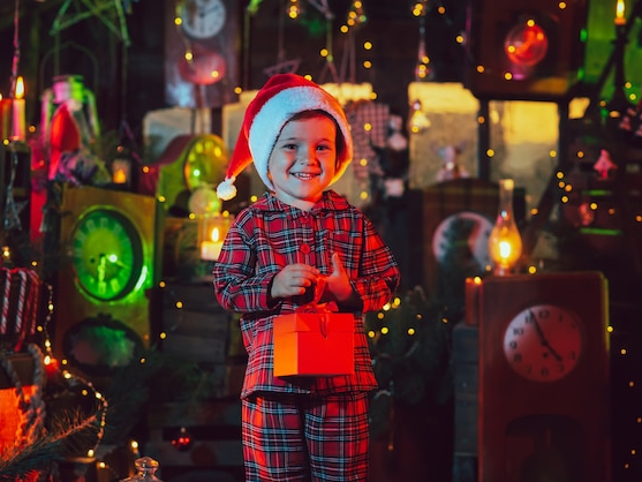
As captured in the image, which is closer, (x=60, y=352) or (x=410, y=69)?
(x=60, y=352)

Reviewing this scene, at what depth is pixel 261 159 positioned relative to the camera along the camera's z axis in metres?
2.98

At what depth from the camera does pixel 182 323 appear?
5036 mm

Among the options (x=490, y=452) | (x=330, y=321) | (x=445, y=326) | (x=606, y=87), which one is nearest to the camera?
(x=330, y=321)

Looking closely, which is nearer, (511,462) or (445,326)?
(511,462)

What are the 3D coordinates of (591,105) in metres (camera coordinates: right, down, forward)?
(1.52, -0.76, 5.91)

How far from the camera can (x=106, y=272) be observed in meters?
4.82

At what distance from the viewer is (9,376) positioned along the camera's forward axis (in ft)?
11.5

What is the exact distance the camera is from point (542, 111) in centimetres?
666

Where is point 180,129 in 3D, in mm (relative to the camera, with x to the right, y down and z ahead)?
(-892, -706, 6667)

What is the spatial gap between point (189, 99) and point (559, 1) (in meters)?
2.18

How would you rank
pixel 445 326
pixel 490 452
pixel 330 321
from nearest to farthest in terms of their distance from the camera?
pixel 330 321 < pixel 490 452 < pixel 445 326

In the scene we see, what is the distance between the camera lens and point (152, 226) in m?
5.09

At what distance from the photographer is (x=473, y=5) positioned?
5837 mm

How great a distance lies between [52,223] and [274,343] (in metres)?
1.98

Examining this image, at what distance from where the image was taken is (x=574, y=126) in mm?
5777

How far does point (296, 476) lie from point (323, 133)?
945mm

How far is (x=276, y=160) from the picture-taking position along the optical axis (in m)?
2.94

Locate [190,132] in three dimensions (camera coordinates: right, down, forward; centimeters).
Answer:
(-82, -69, 664)

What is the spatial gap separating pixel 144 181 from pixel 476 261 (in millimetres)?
2004

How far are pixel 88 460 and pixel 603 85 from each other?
3764 mm

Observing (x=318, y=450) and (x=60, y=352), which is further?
(x=60, y=352)

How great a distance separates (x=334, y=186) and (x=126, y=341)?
7.30ft
